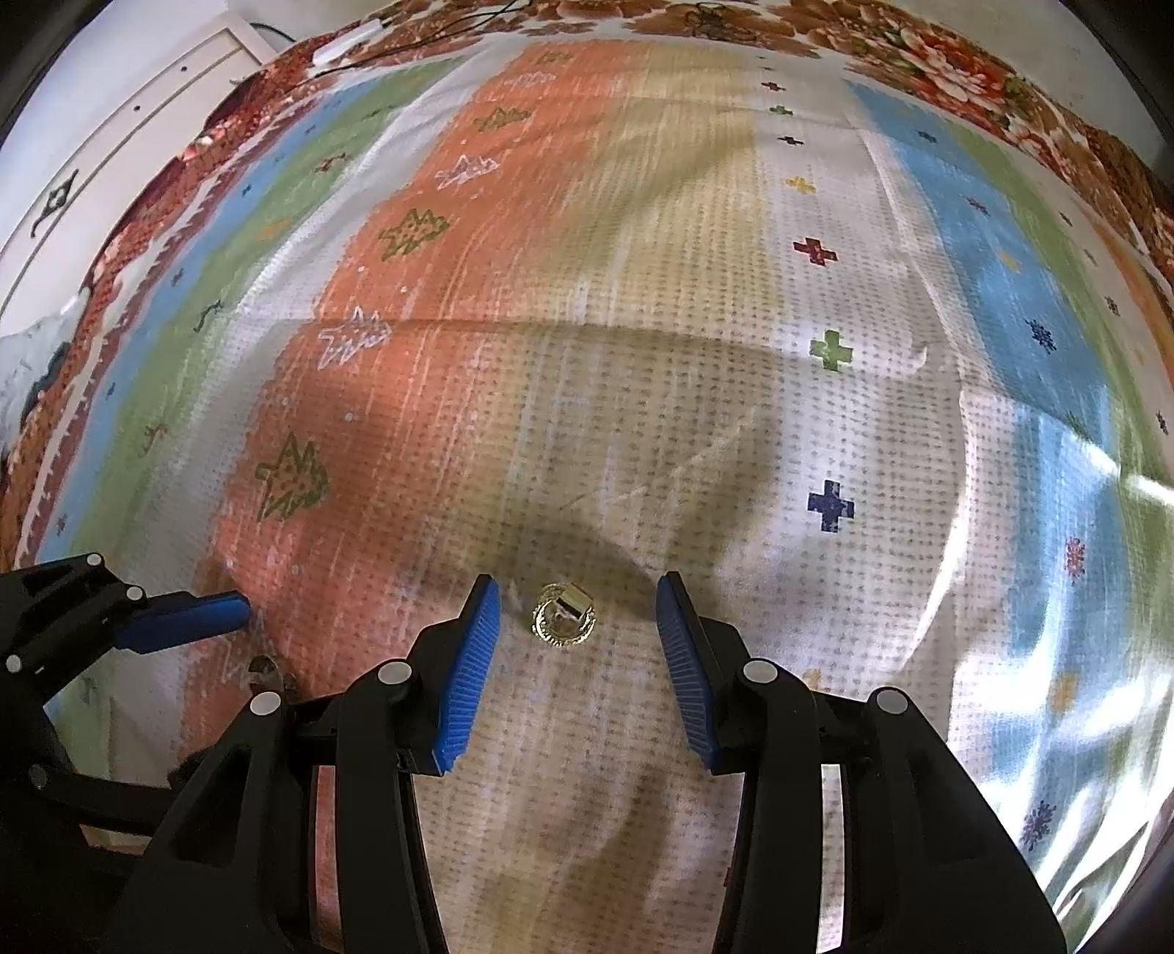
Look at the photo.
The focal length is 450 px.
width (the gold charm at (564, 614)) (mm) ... 17
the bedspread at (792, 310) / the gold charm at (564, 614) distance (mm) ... 133
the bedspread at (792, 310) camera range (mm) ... 146
